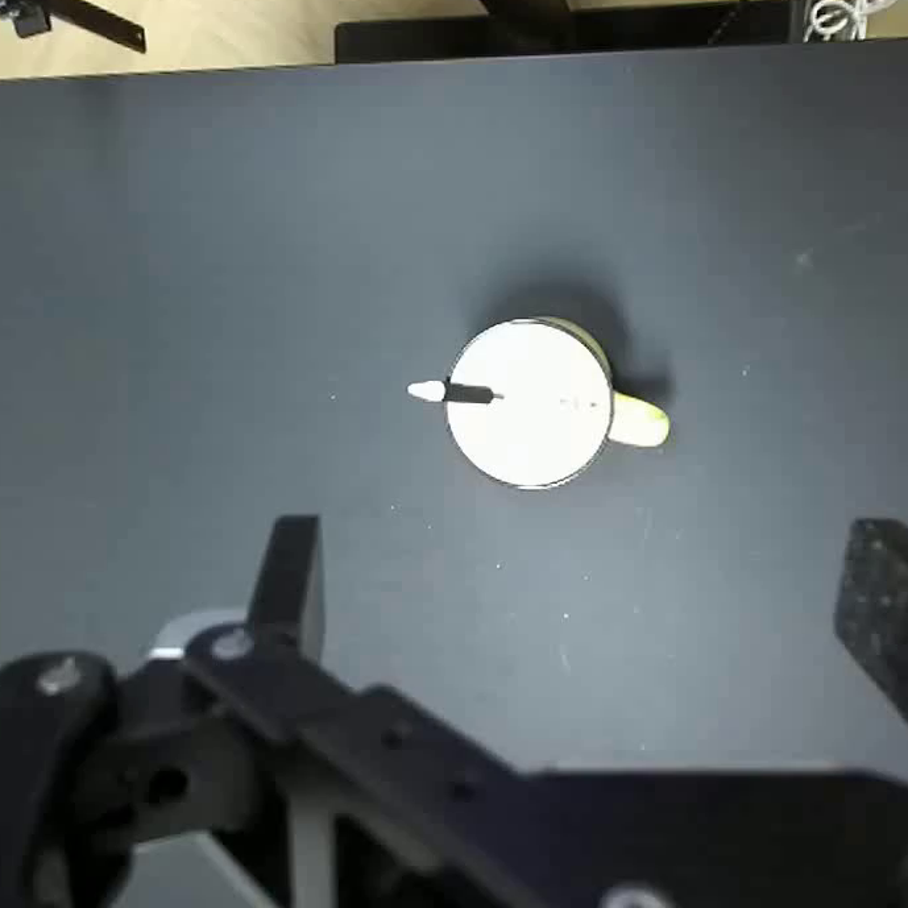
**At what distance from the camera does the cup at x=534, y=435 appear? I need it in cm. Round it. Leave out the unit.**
55

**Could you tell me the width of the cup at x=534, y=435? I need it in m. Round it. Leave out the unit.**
0.10

